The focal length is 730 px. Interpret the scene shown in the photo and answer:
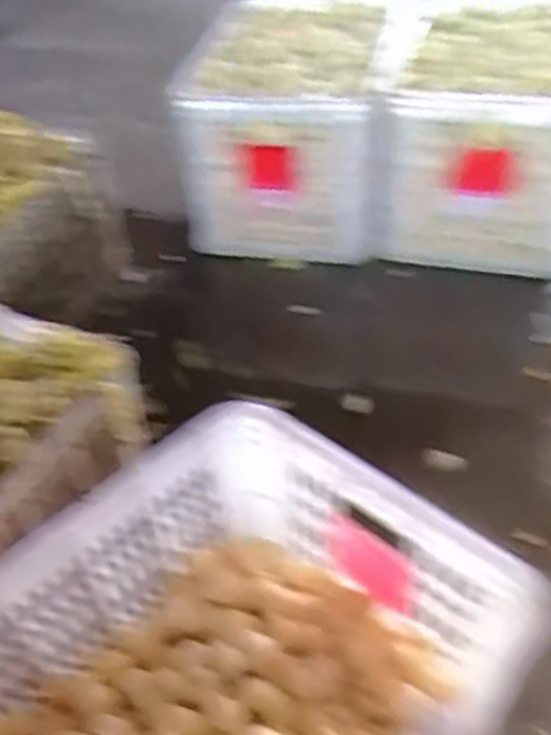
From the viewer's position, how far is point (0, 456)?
75.1 cm

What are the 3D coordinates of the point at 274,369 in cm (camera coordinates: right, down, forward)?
(-0.4, 0.8, 140.6)

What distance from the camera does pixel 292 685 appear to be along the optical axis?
0.655 metres

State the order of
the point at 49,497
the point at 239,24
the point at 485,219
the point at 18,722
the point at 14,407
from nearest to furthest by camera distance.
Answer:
the point at 18,722 < the point at 49,497 < the point at 14,407 < the point at 485,219 < the point at 239,24

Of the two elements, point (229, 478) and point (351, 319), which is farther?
point (351, 319)

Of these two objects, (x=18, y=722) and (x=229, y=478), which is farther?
(x=229, y=478)

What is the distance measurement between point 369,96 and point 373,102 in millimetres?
12

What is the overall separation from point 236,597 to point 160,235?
3.105 ft

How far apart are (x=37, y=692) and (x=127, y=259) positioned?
975 mm

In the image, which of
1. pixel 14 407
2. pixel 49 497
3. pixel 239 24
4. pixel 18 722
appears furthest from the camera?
pixel 239 24

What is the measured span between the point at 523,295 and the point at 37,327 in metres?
0.856

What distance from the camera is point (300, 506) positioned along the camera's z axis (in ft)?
2.447

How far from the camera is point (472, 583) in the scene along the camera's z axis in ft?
2.009

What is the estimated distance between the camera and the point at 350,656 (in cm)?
67.9

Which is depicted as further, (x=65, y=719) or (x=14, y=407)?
(x=14, y=407)

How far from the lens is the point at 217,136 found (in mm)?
1353

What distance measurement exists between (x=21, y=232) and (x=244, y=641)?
0.750 m

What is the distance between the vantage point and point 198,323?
1397 millimetres

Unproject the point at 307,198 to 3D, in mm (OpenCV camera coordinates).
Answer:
(56, -299, 1370)

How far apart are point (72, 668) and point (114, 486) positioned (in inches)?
7.96

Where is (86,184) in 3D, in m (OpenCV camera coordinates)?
(-0.303, -0.286, 1.191)

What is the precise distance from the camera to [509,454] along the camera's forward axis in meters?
1.051

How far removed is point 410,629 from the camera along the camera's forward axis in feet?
2.300
